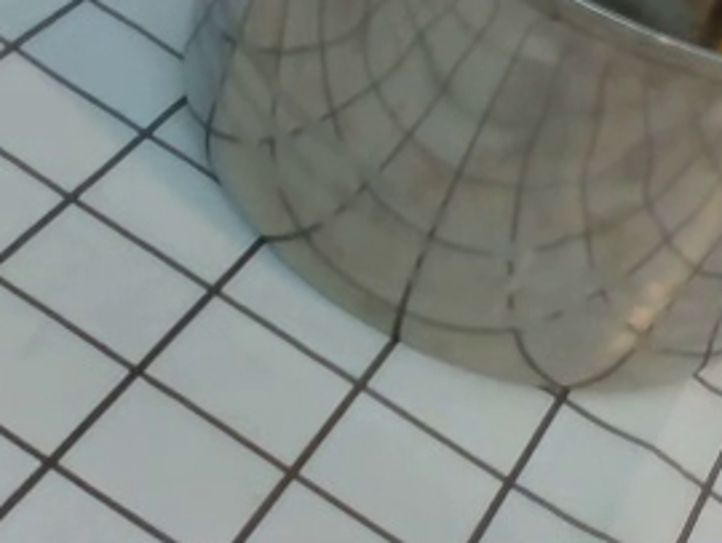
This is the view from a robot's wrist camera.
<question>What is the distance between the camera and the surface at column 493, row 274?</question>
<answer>That's 17.2 in.</answer>
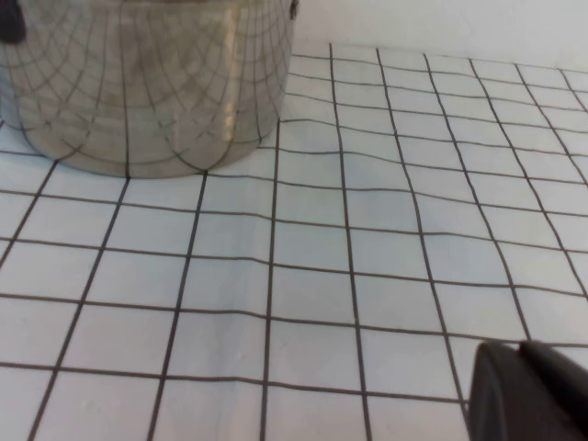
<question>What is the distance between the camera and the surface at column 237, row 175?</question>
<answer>That's 15.4 in.</answer>
